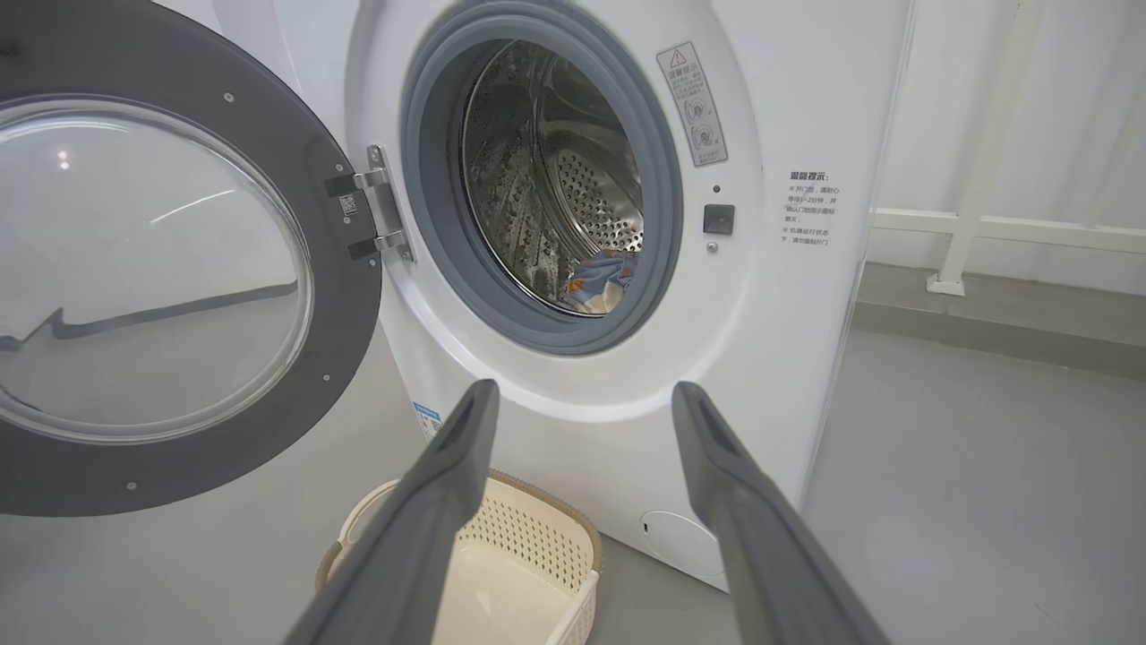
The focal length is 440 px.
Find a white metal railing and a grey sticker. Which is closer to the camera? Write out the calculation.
White metal railing: pixel (969, 225), depth ≈ 83.0 cm
Grey sticker: pixel (678, 59), depth ≈ 29.1 cm
Comparison: 29.1 < 83.0
Closer: grey sticker
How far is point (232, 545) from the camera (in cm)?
64.8
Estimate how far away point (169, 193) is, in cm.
38.4
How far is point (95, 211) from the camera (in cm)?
35.7
